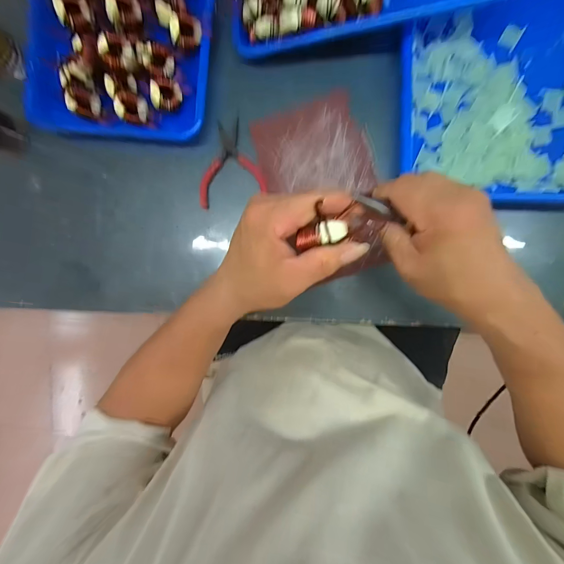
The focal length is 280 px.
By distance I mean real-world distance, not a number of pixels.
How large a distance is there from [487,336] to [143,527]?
0.29m

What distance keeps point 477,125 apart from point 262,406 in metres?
0.42

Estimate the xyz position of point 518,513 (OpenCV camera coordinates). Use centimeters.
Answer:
(17.9, 17.5, 21.5)

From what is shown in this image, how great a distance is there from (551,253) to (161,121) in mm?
542

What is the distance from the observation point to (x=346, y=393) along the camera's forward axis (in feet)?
1.03

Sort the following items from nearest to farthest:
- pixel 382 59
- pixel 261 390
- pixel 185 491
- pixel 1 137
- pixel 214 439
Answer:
pixel 185 491
pixel 214 439
pixel 261 390
pixel 382 59
pixel 1 137

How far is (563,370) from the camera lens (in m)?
0.23

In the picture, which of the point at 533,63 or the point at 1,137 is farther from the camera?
the point at 1,137

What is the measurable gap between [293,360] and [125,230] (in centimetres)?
29.7

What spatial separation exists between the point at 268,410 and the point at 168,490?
4.61 inches

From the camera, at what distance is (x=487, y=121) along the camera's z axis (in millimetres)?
343

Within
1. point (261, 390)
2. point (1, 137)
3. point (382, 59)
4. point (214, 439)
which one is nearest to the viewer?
point (214, 439)

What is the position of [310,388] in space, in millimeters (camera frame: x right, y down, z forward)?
(33, 122, 327)

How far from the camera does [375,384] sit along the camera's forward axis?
0.33 m

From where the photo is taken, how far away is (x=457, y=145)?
0.35 m

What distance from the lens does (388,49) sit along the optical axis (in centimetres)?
36.6

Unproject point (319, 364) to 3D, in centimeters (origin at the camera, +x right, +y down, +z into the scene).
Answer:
(4.7, 10.4, 35.9)

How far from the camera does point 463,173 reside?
346 millimetres

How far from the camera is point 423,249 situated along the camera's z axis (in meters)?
0.22

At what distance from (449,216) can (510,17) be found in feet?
1.14

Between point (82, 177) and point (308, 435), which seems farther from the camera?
point (82, 177)

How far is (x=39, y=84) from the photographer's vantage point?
1.248ft

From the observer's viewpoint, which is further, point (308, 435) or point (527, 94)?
point (527, 94)
